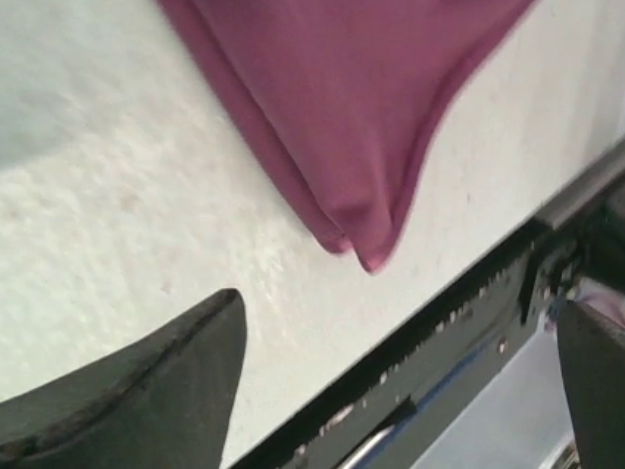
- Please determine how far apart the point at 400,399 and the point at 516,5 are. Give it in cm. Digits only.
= 23.7
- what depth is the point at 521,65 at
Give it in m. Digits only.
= 0.322
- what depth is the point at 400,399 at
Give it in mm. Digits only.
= 387
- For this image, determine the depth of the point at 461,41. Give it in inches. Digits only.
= 10.4
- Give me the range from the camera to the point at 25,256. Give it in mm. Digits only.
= 174
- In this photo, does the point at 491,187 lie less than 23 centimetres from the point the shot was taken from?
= no
